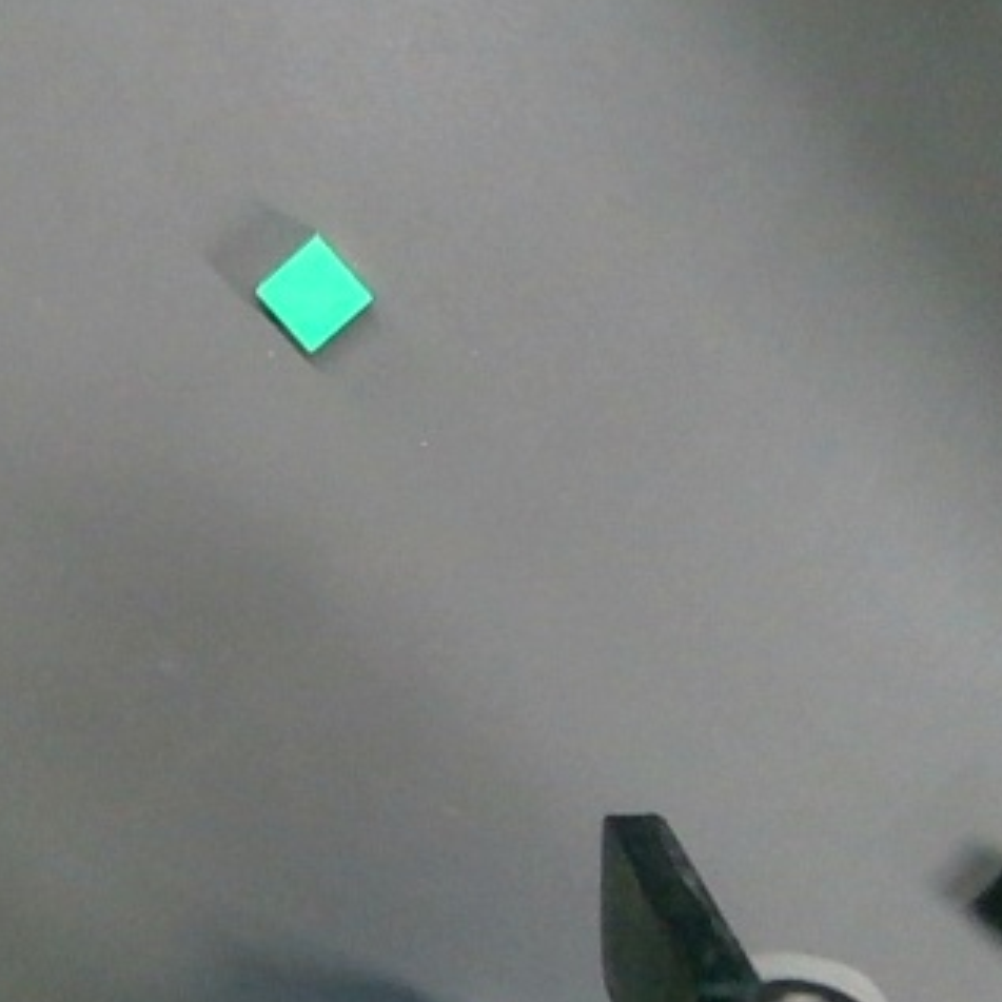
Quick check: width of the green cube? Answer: about 1.5 inches
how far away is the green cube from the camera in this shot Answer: about 20.5 inches
